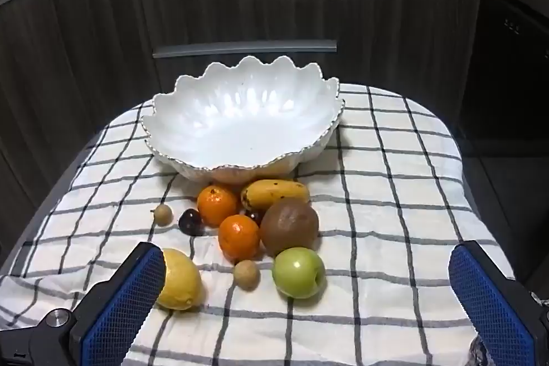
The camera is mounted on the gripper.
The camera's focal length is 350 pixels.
To close the gap between the lemon and the apple by moving only the apple, which way should the arm slide it in the image, right or left? Answer: Left
A robot computes the horizontal offset from the brown kiwi to the lemon in image pixels, with x increasing rightward. Is that offset positive or negative? Answer: Negative
